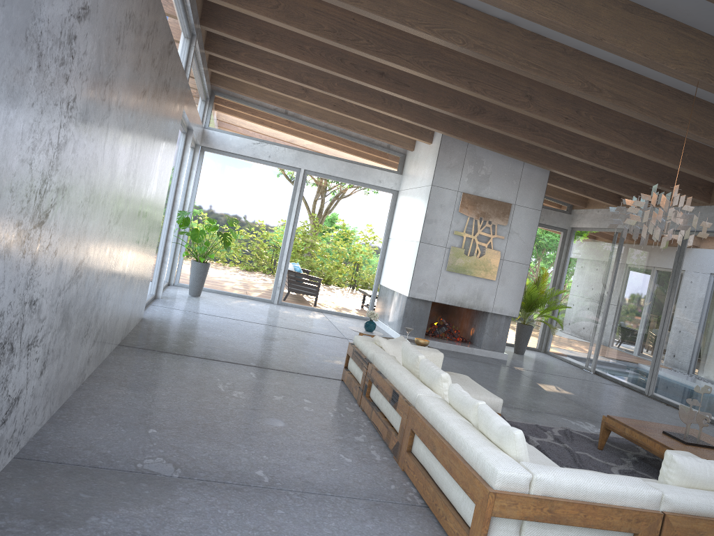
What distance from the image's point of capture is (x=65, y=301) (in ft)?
12.1

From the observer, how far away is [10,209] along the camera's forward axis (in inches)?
97.7

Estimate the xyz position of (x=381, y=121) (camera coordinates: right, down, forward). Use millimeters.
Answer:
(411, -2510, 10573)

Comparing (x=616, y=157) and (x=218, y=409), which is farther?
(x=616, y=157)

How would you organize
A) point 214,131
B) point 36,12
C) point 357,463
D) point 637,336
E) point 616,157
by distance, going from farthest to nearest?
point 214,131
point 637,336
point 616,157
point 357,463
point 36,12

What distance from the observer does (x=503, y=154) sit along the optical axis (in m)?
10.0

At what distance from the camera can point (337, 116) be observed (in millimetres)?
11523

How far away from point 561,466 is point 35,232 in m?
4.24

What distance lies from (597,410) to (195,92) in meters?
7.48

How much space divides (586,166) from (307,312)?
5592 millimetres

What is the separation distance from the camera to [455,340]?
11.1m

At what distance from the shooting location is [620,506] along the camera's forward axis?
3157 millimetres

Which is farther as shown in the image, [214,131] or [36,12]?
[214,131]

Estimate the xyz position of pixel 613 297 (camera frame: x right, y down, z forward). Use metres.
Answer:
(4.76, 0.55, 11.46)

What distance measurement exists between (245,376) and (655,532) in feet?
12.5

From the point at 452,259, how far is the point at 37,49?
28.1ft

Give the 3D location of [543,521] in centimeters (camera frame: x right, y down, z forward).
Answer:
(92, 125, 304)

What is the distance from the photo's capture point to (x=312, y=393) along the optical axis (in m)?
5.79

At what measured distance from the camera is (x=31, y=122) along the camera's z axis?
8.28 feet

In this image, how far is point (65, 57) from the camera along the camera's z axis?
279cm

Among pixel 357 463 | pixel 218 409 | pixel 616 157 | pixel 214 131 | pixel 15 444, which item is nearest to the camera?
pixel 15 444

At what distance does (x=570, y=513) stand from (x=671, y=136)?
20.7 feet
